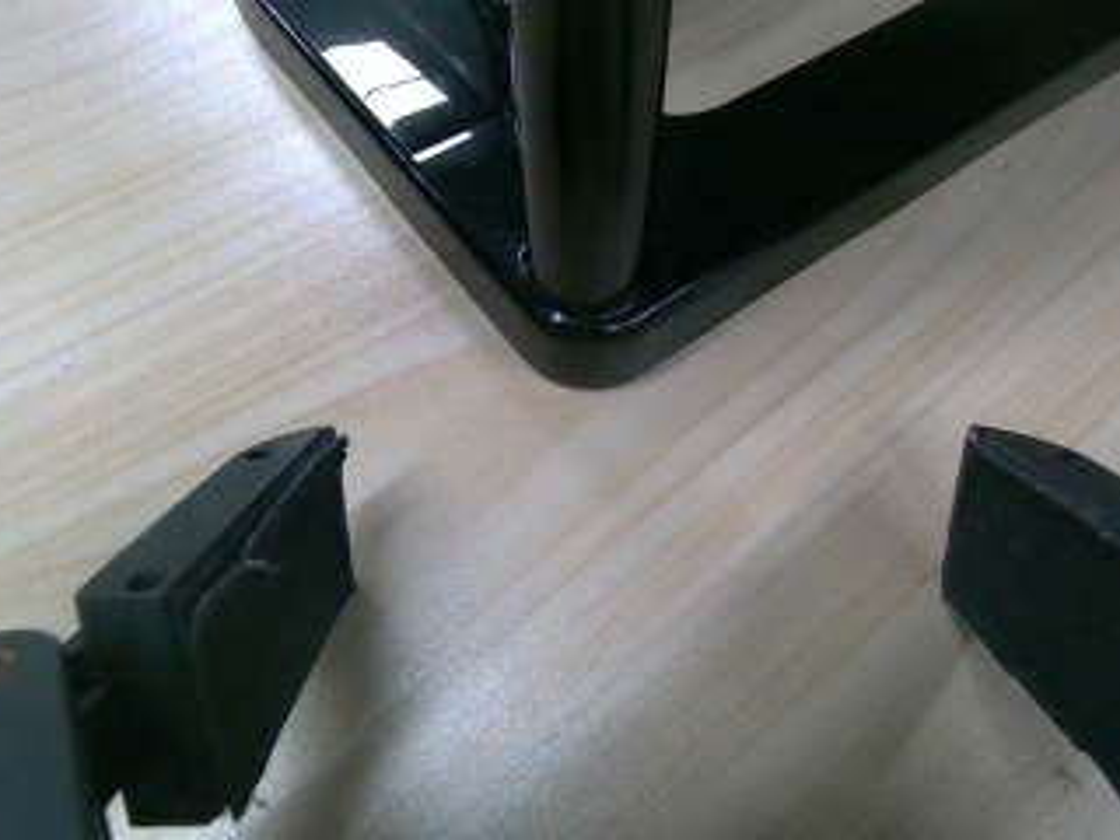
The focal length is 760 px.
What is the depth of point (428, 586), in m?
0.10
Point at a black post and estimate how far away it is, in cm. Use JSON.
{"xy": [586, 43], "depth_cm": 7.3}
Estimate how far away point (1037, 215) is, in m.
0.13
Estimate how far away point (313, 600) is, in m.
0.08
